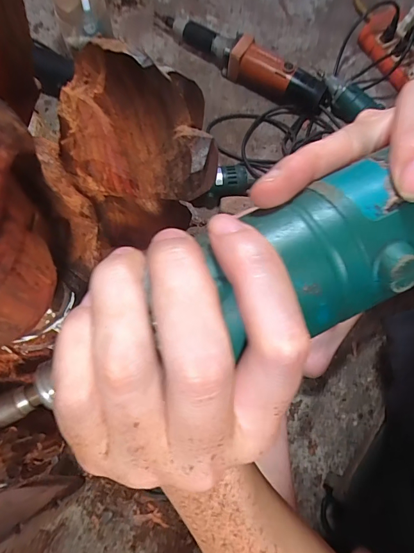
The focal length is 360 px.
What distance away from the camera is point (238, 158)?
2.364 feet

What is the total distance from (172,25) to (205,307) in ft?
2.777

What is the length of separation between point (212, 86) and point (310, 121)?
22.2cm

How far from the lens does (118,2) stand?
32.11 inches

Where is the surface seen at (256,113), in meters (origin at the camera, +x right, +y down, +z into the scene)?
(0.100, -0.332, 0.735)

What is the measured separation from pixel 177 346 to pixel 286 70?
2.478 ft

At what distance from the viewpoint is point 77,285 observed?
0.144 m

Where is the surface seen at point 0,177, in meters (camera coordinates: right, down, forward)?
(-0.040, -0.019, 0.069)

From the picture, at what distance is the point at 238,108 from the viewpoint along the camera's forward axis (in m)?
0.758

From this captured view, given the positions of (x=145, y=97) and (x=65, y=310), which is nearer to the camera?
(x=145, y=97)

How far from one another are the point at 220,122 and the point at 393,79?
369 millimetres

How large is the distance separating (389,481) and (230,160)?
1.913 ft

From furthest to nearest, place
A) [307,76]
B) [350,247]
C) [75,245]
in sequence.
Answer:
[307,76] → [75,245] → [350,247]

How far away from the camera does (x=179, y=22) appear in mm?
738

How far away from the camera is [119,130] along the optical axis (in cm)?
12.3

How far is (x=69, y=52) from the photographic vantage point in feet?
2.434

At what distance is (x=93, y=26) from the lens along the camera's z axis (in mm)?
703

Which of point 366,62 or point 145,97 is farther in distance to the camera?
point 366,62

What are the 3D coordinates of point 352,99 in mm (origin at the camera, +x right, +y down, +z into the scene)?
(292, -355, 722)

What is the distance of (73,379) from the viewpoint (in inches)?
4.08

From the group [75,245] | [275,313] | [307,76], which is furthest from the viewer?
[307,76]

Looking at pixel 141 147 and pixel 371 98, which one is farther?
pixel 371 98

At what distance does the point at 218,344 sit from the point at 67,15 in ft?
2.579
